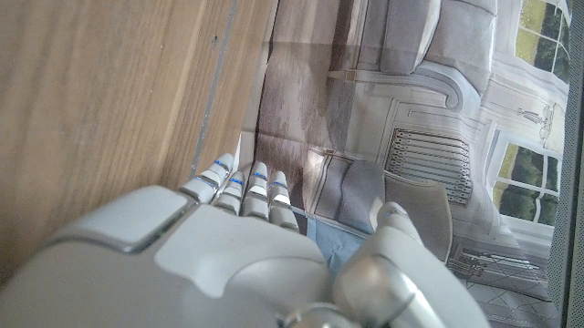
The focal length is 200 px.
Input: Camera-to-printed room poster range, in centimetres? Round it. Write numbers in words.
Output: forty-eight centimetres
